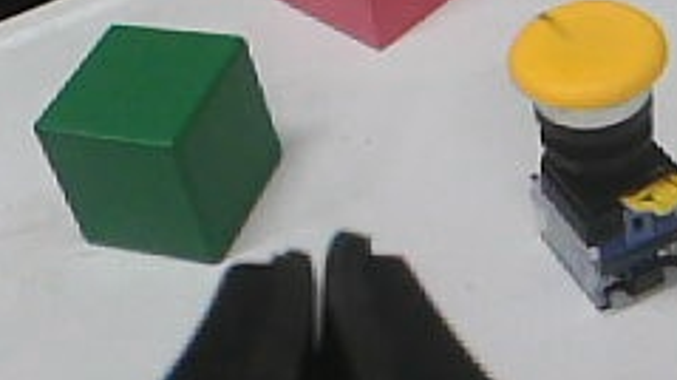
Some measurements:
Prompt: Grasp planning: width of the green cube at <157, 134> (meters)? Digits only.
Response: 0.075

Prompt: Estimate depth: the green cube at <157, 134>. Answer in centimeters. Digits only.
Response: 38.1

